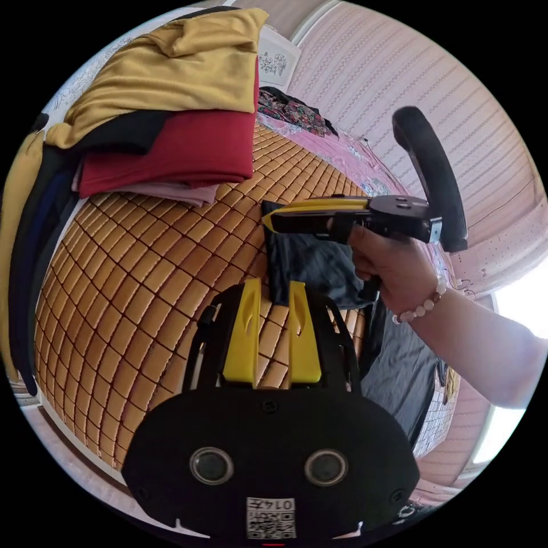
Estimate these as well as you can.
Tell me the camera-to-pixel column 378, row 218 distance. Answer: About 11.1 centimetres
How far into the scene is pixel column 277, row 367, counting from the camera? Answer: About 17.6 centimetres
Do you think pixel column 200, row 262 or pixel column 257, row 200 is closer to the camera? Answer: Pixel column 200, row 262
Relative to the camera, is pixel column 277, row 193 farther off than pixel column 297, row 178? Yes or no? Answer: No
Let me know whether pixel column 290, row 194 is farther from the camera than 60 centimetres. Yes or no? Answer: No
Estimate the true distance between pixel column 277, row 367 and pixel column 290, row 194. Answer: About 30.6 centimetres
